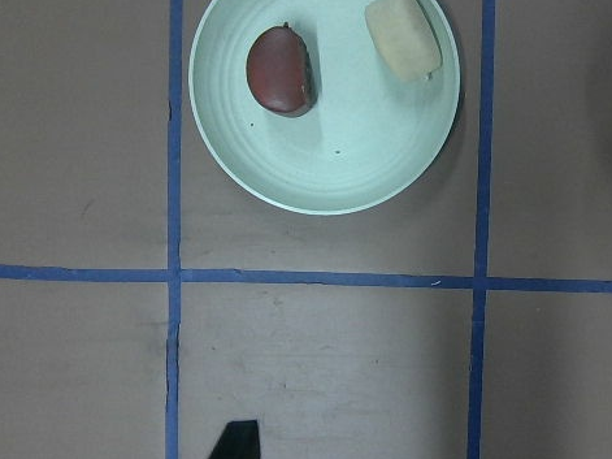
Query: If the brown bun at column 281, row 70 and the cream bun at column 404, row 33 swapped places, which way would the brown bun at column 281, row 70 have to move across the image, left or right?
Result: right
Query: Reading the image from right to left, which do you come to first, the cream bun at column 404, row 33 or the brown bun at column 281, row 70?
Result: the cream bun
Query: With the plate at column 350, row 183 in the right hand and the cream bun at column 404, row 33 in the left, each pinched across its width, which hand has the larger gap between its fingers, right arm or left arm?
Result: right arm
